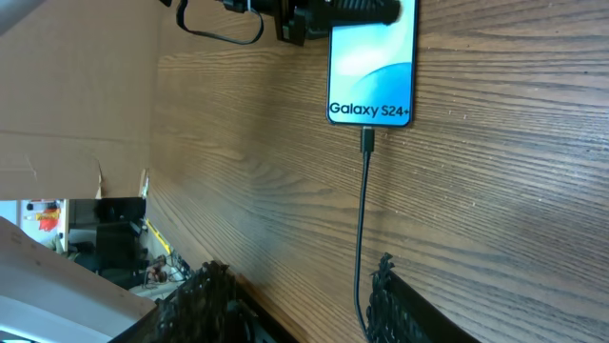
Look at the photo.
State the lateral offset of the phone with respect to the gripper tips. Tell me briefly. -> Best guess: 6.1 cm to the right.
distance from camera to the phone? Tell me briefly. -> Approximately 27.8 cm.
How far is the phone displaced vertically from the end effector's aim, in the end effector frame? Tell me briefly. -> Approximately 3.9 cm up.
